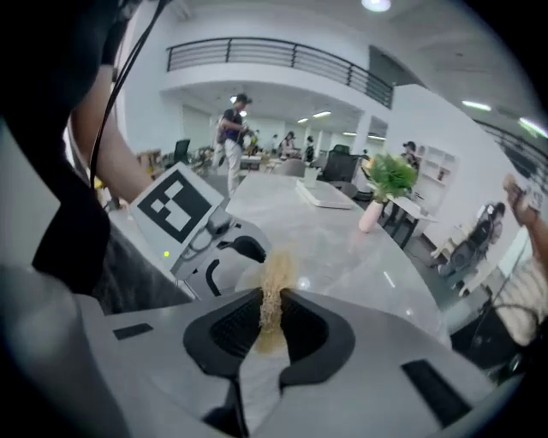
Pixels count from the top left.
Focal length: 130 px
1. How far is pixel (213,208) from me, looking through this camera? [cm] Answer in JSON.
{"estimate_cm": 12.8}
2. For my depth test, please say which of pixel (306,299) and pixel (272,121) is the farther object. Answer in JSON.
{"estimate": "pixel (272,121)"}
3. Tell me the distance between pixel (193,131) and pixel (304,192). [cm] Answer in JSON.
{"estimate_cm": 510.0}
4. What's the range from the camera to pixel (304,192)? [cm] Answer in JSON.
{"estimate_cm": 64.9}
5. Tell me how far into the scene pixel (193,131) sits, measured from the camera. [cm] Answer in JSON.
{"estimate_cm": 349.4}
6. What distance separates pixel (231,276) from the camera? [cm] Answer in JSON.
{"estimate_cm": 25.1}
